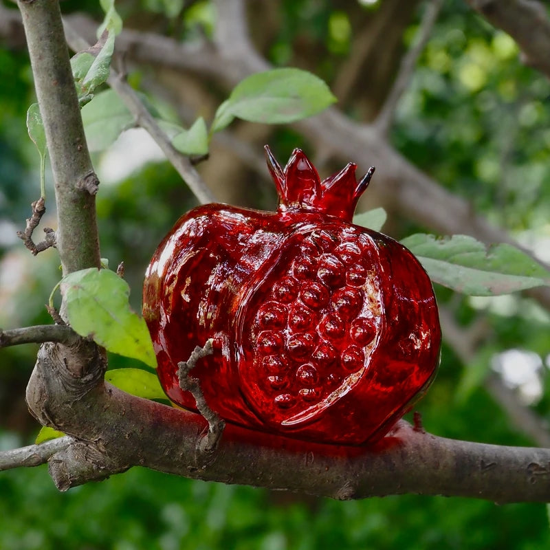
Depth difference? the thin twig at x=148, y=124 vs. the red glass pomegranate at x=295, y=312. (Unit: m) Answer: Roughly 0.127 m farther from the camera.
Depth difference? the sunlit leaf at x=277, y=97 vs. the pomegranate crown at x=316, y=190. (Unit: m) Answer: Roughly 0.079 m farther from the camera.
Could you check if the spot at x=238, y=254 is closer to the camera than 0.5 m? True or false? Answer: true
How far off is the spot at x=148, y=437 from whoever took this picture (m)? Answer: Approximately 0.355 m.
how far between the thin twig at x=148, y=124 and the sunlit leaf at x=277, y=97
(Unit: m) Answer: My estimate is 0.058 m.
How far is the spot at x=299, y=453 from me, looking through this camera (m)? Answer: 0.376 m from the camera.
